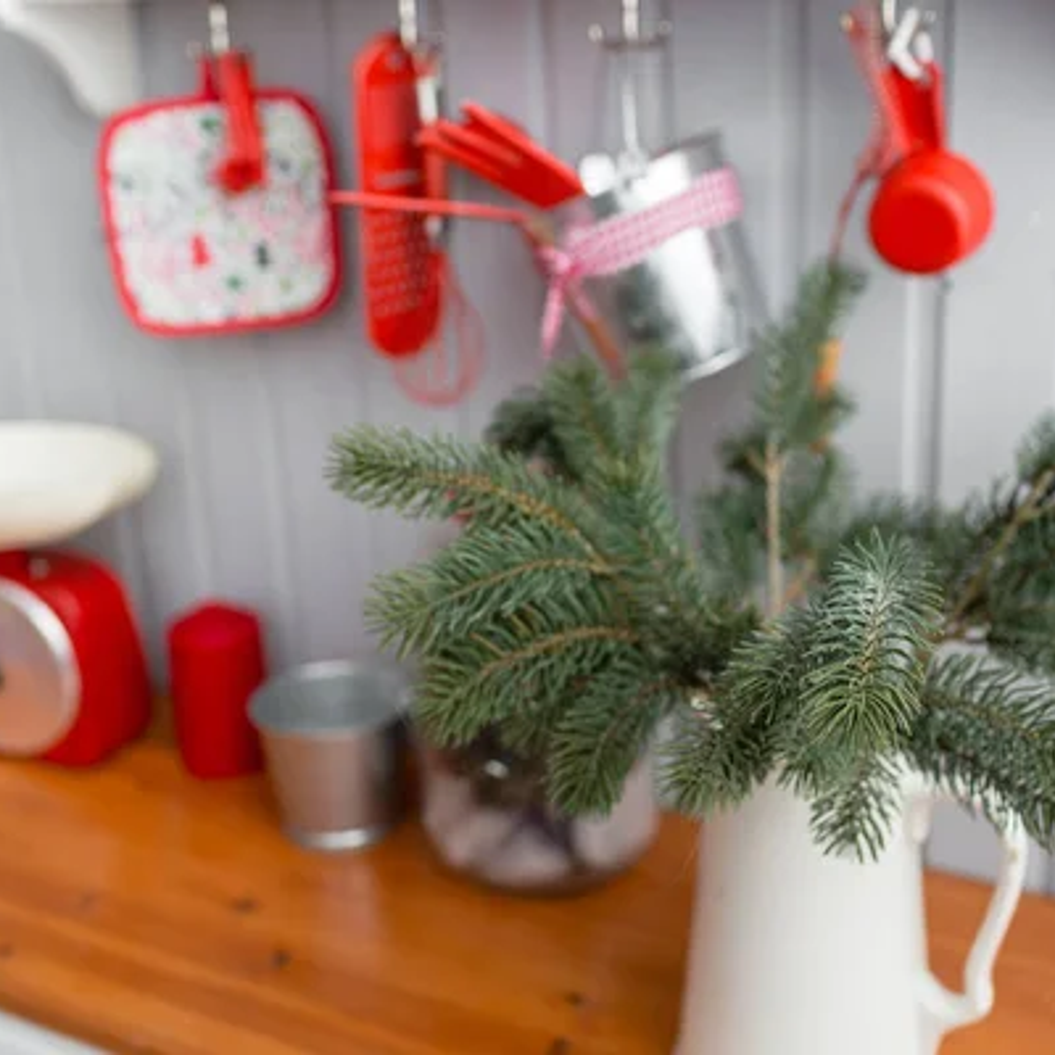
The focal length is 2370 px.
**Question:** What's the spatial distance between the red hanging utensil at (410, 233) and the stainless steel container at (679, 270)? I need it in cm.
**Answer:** 19.8 centimeters

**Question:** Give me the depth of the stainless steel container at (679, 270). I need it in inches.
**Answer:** 51.8 inches

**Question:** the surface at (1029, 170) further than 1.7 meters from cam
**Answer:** No

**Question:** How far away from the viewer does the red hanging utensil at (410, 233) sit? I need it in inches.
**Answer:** 56.4 inches

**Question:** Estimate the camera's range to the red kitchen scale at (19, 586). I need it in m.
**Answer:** 1.571 meters

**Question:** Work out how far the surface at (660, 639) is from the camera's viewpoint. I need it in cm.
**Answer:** 118.0 centimeters

